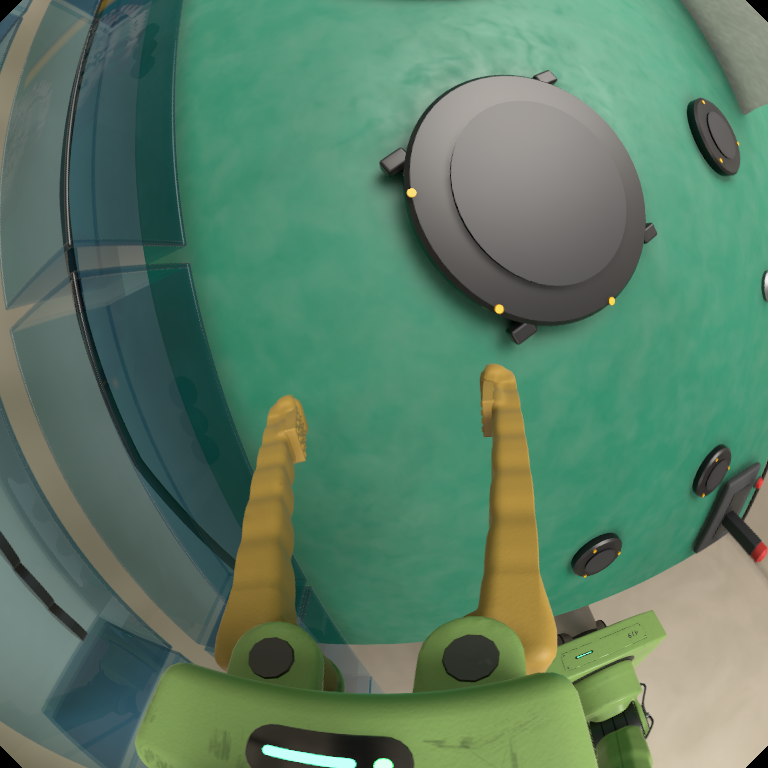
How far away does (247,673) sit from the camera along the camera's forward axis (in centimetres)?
3.6

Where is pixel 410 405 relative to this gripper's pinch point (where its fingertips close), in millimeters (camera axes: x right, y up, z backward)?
(24, -14, -157)

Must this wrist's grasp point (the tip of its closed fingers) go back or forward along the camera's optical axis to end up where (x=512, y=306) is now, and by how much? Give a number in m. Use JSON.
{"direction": "forward", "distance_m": 0.089}

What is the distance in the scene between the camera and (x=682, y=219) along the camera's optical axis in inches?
9.21

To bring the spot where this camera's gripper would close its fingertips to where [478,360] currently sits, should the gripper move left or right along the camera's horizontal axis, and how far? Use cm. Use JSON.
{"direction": "right", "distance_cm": 9.2}

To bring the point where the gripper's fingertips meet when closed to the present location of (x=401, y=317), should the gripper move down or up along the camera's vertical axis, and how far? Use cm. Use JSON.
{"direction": "up", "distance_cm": 7.2}

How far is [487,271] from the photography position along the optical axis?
9.95 inches

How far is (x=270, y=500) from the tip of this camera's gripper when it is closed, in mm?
95

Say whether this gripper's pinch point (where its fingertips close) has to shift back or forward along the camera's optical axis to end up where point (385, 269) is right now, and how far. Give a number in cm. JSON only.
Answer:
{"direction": "forward", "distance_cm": 11.1}

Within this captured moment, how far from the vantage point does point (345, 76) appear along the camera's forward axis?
21.2cm

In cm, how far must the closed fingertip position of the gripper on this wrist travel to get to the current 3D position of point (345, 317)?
15.3

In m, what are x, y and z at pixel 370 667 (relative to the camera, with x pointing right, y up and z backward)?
(-0.071, -1.481, -1.196)

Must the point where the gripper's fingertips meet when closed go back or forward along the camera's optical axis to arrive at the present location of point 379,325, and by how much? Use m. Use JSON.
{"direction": "forward", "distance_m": 0.130}

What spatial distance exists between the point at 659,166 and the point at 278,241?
1.505 ft

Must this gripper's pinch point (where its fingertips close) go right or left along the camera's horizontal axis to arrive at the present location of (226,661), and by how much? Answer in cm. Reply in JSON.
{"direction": "left", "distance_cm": 3.5}

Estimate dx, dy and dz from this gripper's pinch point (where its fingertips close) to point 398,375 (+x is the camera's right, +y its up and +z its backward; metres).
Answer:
(0.011, 0.017, -0.146)

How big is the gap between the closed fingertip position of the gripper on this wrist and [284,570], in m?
0.115

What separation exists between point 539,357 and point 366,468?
22.9 cm

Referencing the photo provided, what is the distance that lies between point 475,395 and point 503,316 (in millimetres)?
92

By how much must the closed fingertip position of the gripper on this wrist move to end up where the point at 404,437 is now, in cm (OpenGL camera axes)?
(1.9, -5.0, -17.0)
